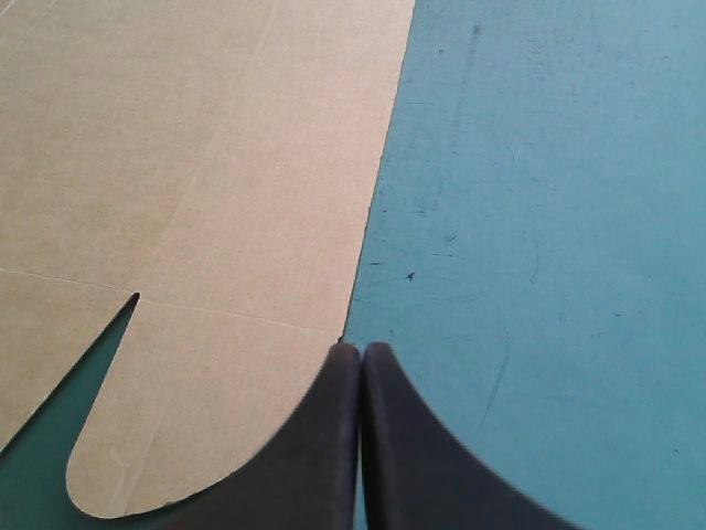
Can you tell me whether the spot at pixel <98, 508> or the spot at pixel <565, 165> is closer to the camera?
spot at pixel <98, 508>
Which is nearest the camera out of the spot at pixel <631, 51> and the spot at pixel <50, 366>?
spot at pixel <50, 366>
How far off is the spot at pixel <57, 478> from whoever took this picture (meters)?
0.219
Camera-wise, the spot at pixel <473, 125> or the spot at pixel <52, 407>, which is closer?
spot at pixel <52, 407>
How far does the spot at pixel <52, 407> sit from the spot at pixel <565, 165> (meters)?
0.294
